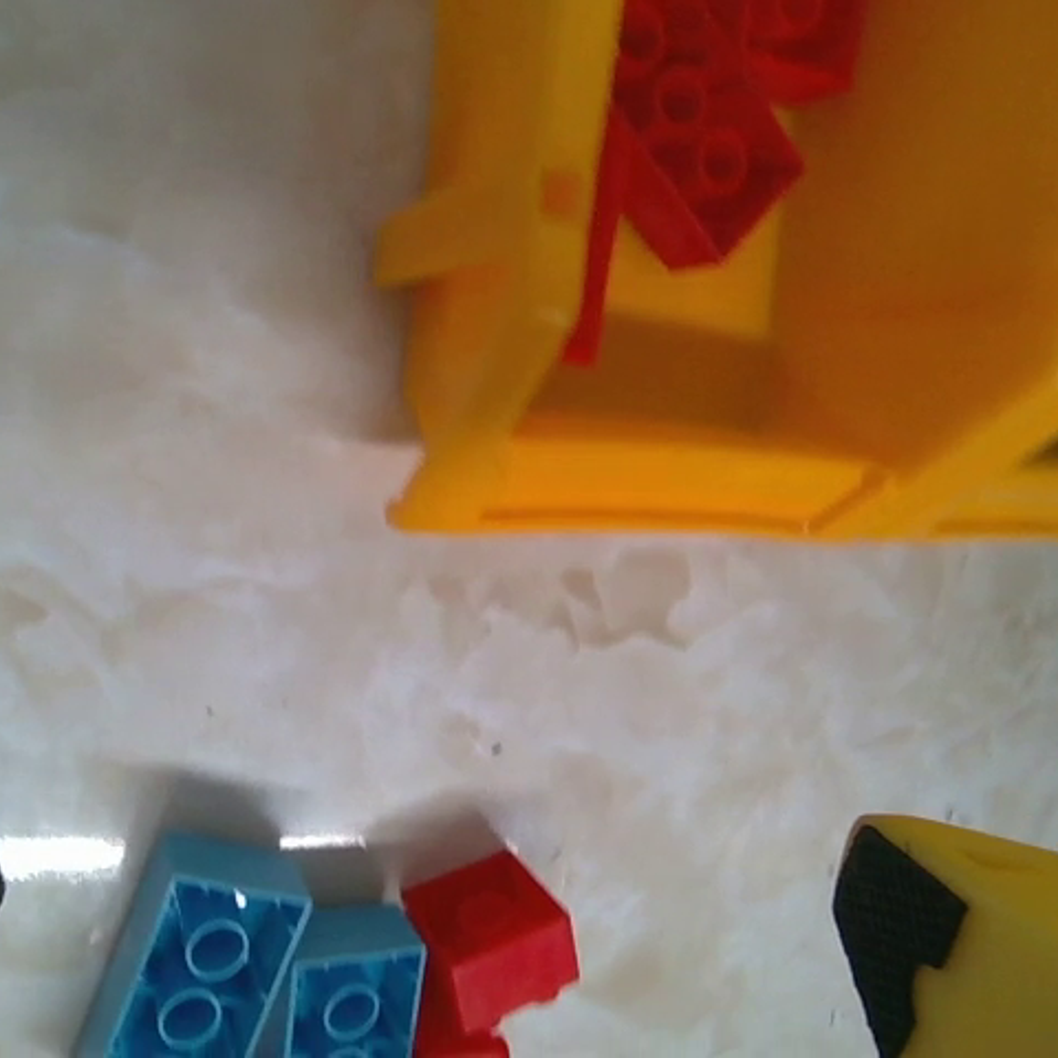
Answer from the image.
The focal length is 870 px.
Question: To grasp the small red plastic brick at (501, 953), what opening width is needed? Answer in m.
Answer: 0.034

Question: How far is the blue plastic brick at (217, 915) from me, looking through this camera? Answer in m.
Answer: 0.180

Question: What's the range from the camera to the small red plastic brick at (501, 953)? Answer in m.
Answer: 0.195

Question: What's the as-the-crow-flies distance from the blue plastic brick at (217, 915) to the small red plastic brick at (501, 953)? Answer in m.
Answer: 0.065

